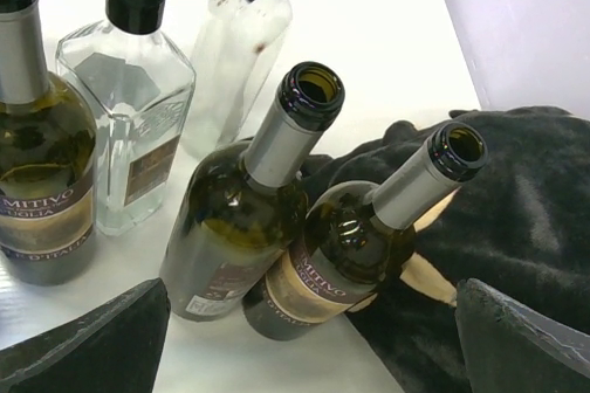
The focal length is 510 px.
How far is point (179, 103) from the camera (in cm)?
32.5
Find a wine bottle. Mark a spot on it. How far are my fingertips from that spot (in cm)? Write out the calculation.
Where the fingertips would meet: at (310, 289), depth: about 15.0 cm
Wine bottle: at (350, 250), depth: about 31.1 cm
Forward = object depth - fingertip depth = 31.1 - 15.0 = 16.1 cm
Right of the fingertips: about 2.3 cm
Down from the fingertips: about -0.5 cm
Straight-line distance = sqrt(forward^2 + right^2 + down^2) = sqrt(16.1^2 + 2.3^2 + (-0.5)^2) = 16.3 cm
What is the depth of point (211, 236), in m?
0.301
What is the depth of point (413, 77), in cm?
68.8
